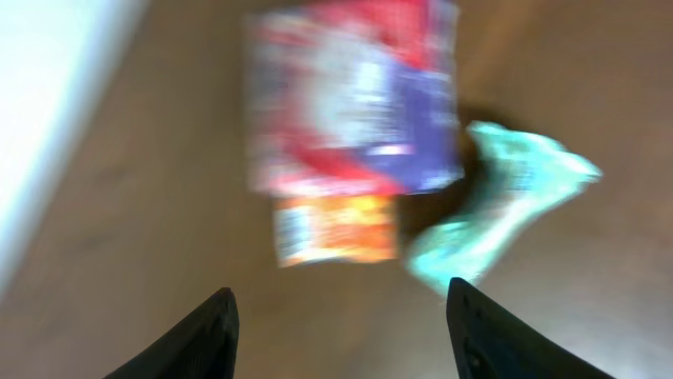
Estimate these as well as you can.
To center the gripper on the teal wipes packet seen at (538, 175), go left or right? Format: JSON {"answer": "right"}
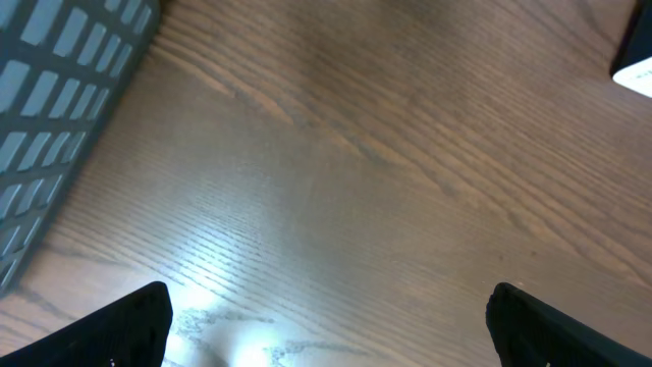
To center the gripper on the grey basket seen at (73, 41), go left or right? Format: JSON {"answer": "left"}
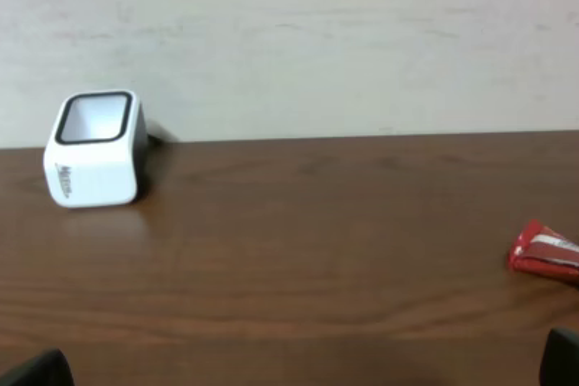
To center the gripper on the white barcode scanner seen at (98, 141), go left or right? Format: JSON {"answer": "left"}
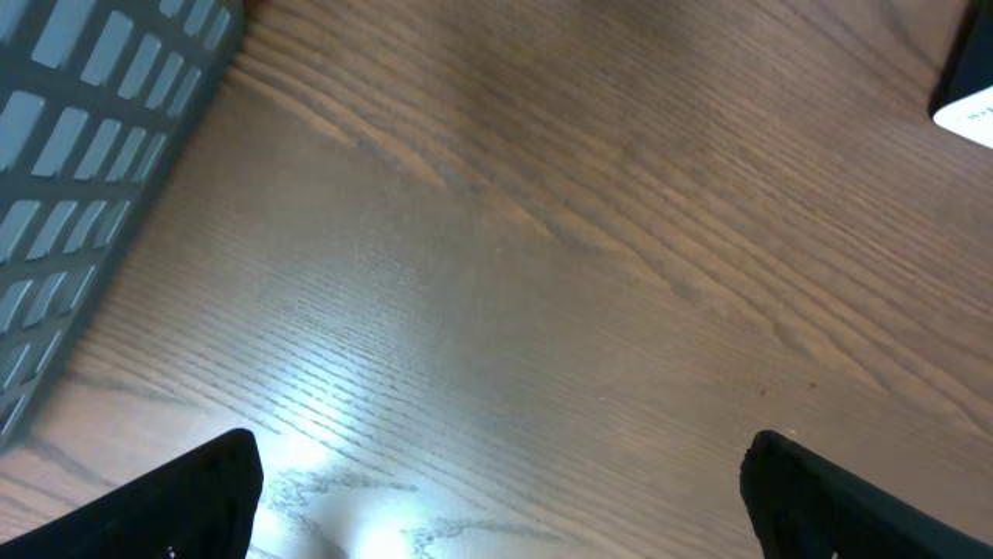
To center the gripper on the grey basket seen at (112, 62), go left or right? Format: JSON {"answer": "left"}
